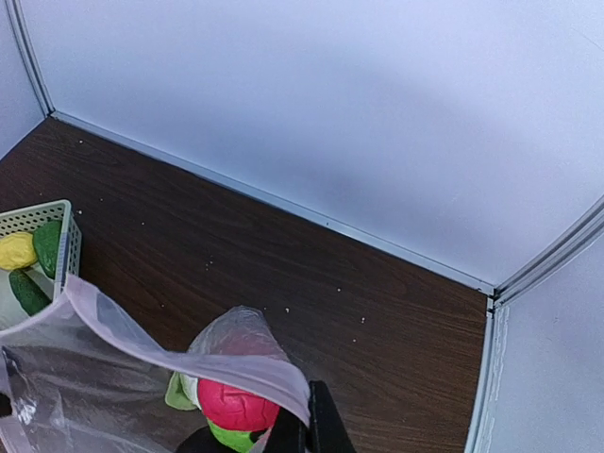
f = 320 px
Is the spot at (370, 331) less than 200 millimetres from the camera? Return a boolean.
false
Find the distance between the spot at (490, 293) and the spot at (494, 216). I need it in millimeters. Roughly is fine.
178 millimetres
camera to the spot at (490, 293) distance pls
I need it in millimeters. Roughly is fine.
522 millimetres
